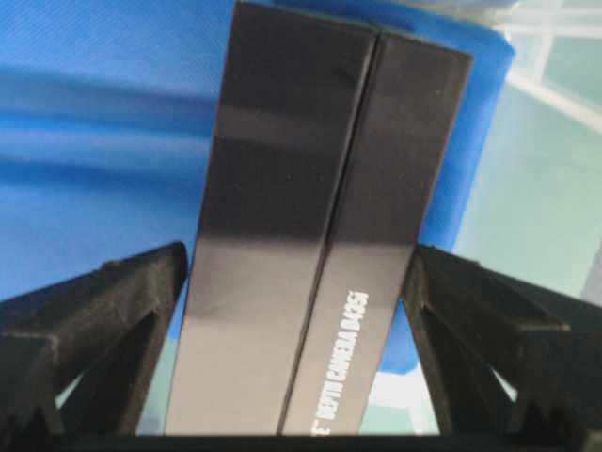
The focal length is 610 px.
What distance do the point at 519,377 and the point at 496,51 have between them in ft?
0.475

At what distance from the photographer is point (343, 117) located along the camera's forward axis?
134mm

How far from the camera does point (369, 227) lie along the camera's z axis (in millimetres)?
143

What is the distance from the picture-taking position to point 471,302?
0.105 m

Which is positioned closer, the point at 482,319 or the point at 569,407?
the point at 569,407

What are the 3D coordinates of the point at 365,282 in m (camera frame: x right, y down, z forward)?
(0.016, 0.011, 0.148)

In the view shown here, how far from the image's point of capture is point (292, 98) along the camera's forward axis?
0.134 metres

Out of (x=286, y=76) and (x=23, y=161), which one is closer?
(x=286, y=76)

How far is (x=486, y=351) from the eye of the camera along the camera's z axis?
9.9cm

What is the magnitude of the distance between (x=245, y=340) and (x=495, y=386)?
6.3 cm

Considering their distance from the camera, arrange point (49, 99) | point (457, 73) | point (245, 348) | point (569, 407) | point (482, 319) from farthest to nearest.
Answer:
1. point (49, 99)
2. point (245, 348)
3. point (457, 73)
4. point (482, 319)
5. point (569, 407)

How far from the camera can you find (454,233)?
0.230 metres

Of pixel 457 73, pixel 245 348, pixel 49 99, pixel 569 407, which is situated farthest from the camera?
pixel 49 99

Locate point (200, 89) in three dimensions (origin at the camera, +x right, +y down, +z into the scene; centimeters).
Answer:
(-3.4, -5.1, 21.4)

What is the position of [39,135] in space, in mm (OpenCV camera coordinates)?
(-94, -36, 224)

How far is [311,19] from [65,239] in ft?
0.499

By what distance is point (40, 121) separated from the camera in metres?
0.222

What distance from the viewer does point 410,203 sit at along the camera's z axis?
141 millimetres

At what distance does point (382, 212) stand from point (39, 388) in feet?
0.277

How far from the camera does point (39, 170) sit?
229 millimetres

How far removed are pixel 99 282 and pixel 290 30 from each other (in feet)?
0.212

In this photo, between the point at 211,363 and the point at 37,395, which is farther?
the point at 211,363

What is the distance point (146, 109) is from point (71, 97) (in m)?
0.027
